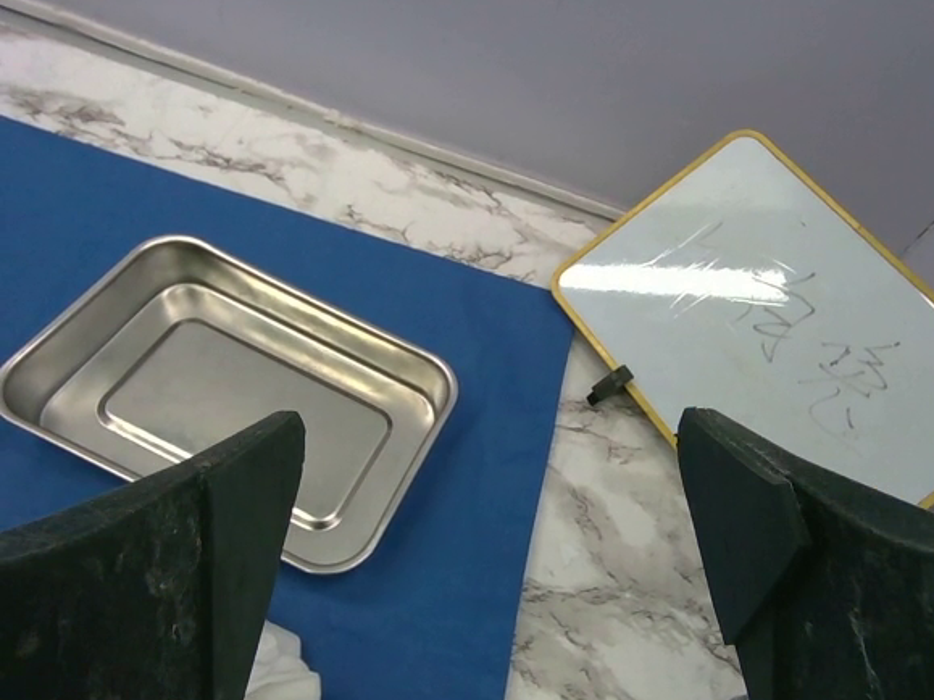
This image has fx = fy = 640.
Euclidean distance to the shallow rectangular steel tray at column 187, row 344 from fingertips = 0.37 m
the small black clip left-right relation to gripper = Right
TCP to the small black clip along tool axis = 0.20 m
